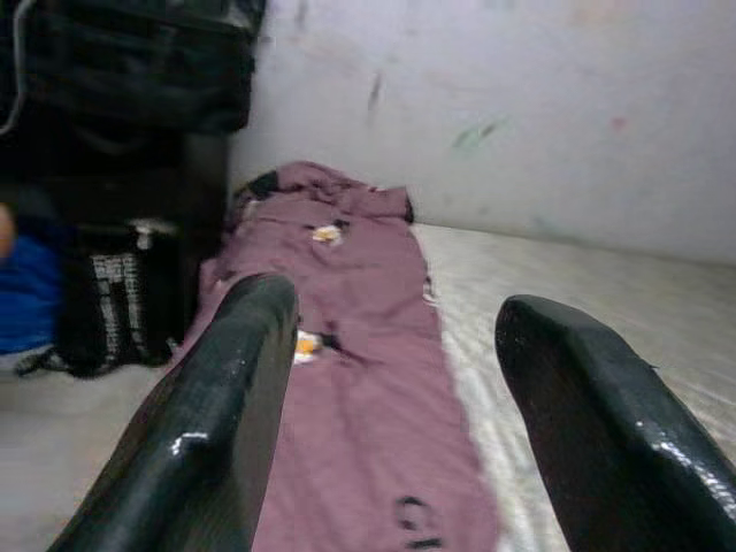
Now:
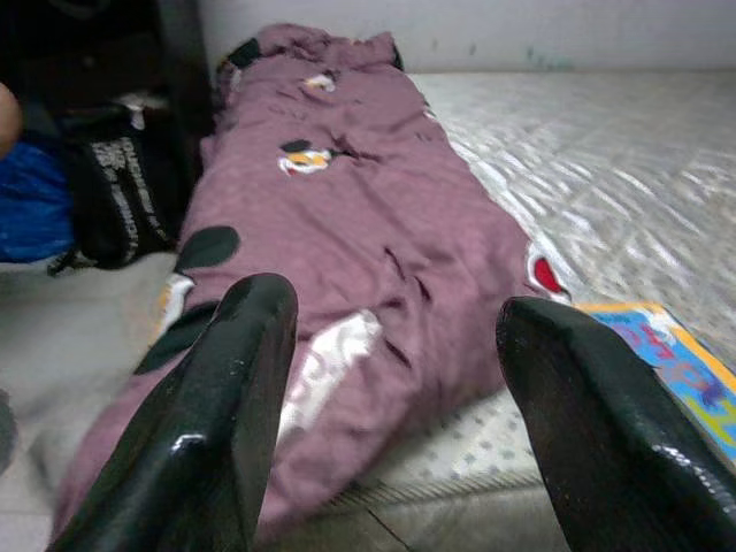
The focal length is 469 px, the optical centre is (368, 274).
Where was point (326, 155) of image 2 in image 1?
[312, 342]
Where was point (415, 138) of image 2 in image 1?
[407, 333]
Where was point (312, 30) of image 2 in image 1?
[331, 172]
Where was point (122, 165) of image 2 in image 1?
[118, 279]
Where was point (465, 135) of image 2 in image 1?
[460, 322]
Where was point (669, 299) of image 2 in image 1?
out of view
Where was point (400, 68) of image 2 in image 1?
[412, 221]
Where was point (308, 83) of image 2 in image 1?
[316, 233]
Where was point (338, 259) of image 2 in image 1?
[290, 524]
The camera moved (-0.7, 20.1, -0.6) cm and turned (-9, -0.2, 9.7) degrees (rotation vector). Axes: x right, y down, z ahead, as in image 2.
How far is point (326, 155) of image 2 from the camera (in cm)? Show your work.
Match in image 1: (312, 342)
Lens distortion: small
With the camera's turn undone = (312, 342) rotated by (9, 0.2, -9.7) degrees = (320, 276)
Disparity in y = 276 - 155 = 121 px
Pixels from centre = 276 - 274 = 2 px
Depth = (focal length × move down - pixels from centre × move ahead) / disparity = (469 × 20.1 - 2 × (-0.6)) / 121 = (9426.9 - (-1.2)) / 121 = 9428.1 / 121 = 77.9 cm
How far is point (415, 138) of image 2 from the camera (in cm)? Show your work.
Match in image 1: (407, 333)
Lens distortion: small
With the camera's turn undone = (407, 333) rotated by (9, 0.2, -9.7) degrees = (412, 252)
Disparity in y = 252 - 138 = 114 px
Pixels from centre = 252 - 274 = -22 px
Depth = (focal length × move down - pixels from centre × move ahead) / disparity = (469 × 20.1 - (-22) × (-0.6)) / 114 = (9426.9 - 13.2) / 114 = 9413.7 / 114 = 82.6 cm
